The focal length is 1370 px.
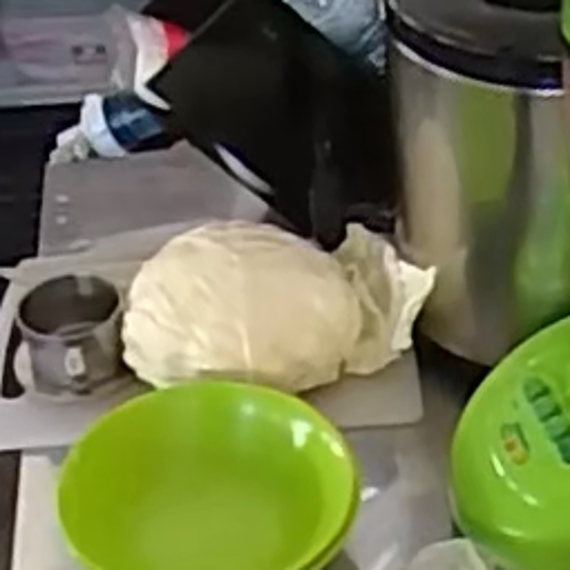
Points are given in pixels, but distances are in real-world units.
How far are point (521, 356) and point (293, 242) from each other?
0.636ft

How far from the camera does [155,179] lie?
1.248 meters

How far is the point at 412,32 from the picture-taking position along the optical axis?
2.708 feet

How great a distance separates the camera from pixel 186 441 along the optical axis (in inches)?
33.10

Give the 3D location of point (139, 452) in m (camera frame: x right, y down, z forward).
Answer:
(-0.088, 0.102, 0.837)

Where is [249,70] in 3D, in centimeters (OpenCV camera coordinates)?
(-2.8, -17.2, 109.9)

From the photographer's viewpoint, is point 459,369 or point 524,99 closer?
point 524,99

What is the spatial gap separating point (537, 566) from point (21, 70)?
155.2cm

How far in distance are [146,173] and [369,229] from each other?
318 mm

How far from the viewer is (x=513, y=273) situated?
944mm

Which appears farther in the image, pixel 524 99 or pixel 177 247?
pixel 177 247

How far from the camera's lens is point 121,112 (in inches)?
54.31

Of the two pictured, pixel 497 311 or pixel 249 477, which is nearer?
pixel 249 477

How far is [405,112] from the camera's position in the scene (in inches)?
37.35

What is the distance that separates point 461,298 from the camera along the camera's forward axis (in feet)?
3.090

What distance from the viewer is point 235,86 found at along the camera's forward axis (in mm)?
1130

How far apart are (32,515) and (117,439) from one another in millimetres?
88

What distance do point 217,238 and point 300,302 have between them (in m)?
0.088

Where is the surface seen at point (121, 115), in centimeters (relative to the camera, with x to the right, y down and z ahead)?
(-16.3, -17.0, 138.4)

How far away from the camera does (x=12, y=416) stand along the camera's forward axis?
95.4 cm

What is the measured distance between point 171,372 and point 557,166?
11.33 inches
